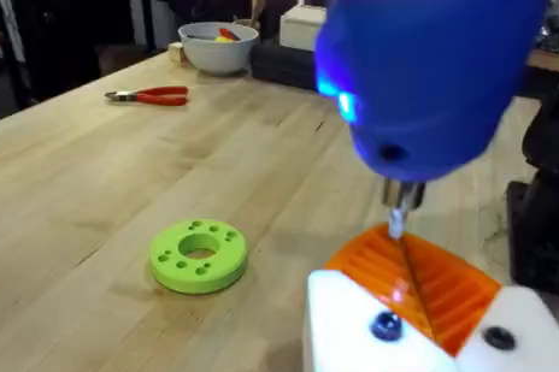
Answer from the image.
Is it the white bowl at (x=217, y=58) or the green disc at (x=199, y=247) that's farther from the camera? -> the white bowl
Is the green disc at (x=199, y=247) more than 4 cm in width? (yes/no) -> yes
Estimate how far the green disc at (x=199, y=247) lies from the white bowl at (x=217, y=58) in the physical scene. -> approx. 51.0 cm
